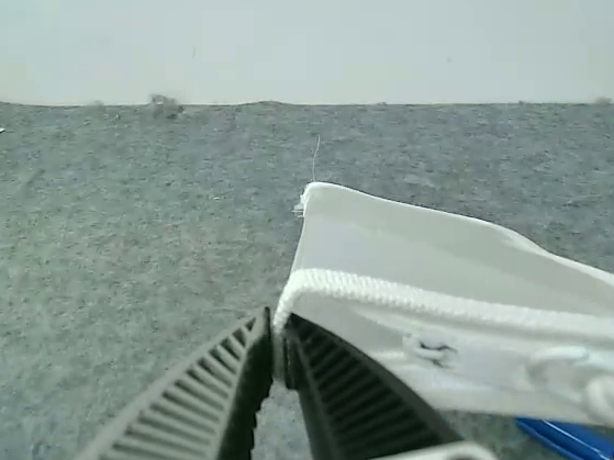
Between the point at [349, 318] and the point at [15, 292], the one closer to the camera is the point at [349, 318].
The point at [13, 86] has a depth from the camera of 57.7 cm.
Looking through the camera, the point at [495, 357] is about 13.2 cm away.
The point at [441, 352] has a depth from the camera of 13.3 cm.
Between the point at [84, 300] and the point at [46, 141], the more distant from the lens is the point at [46, 141].
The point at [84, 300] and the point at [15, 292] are 5.1 cm apart.
